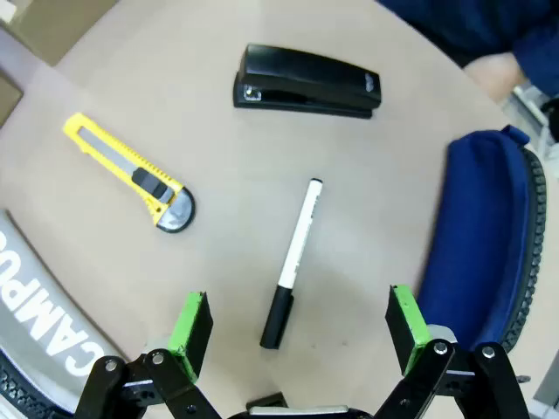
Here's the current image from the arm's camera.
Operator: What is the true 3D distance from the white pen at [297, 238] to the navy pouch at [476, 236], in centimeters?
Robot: 14.5cm.
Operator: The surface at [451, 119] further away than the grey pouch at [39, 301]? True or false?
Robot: True.
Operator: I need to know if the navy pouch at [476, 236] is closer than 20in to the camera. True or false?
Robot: True.
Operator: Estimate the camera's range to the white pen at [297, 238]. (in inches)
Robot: 9.5in.
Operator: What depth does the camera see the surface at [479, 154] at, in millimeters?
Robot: 238mm.
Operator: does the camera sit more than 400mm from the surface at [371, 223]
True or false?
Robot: False.
